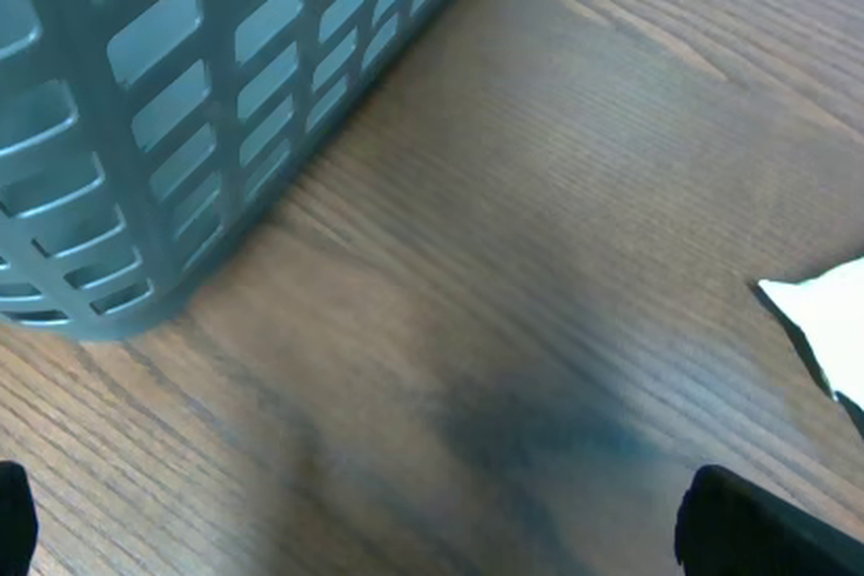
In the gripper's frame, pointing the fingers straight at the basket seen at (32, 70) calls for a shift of 5.3 cm left and 5.1 cm up.
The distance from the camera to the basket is 11.4 cm.
